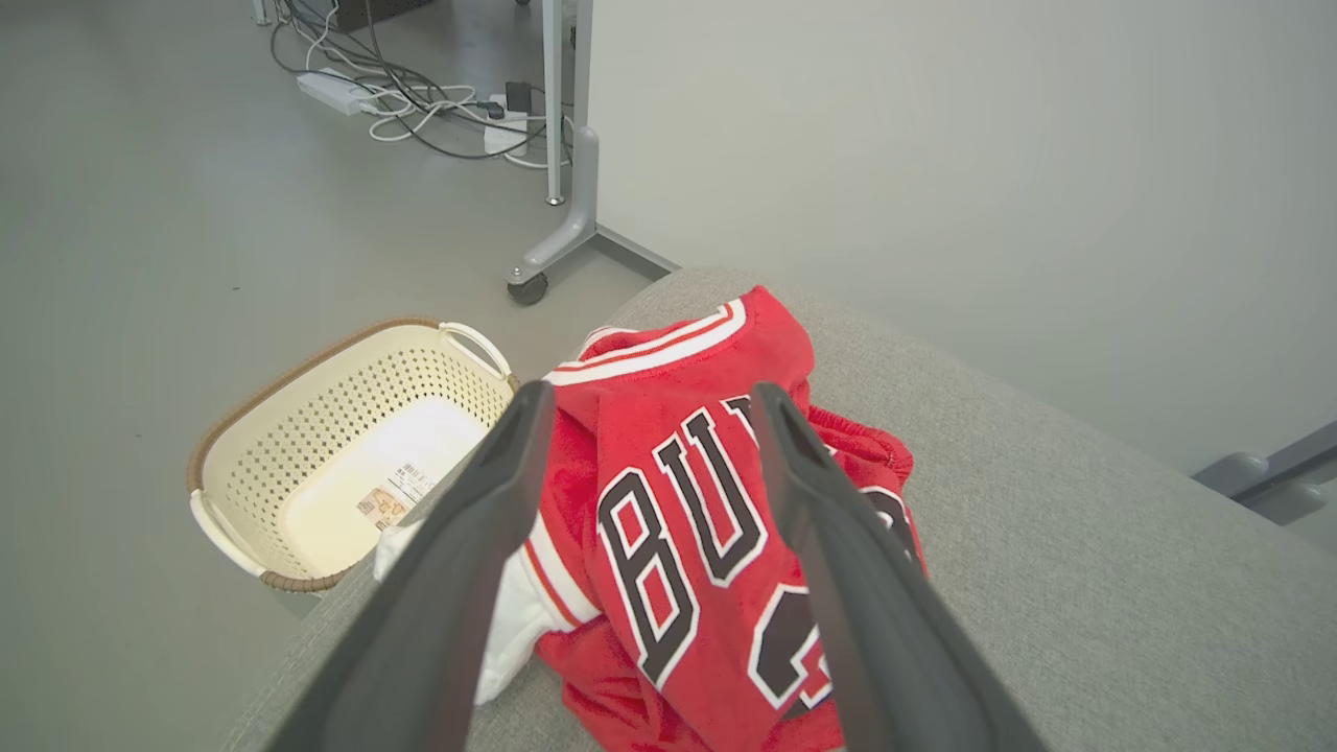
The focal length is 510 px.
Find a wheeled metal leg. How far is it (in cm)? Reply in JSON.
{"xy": [526, 283], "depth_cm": 86.9}
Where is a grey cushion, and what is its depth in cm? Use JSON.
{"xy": [1144, 604], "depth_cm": 27.7}
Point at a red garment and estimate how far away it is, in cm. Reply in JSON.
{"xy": [689, 661], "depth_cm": 16.0}
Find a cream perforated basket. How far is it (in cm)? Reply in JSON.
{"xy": [327, 455], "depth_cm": 59.5}
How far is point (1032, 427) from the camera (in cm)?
36.5
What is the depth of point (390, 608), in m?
0.06
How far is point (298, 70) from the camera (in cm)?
137.8
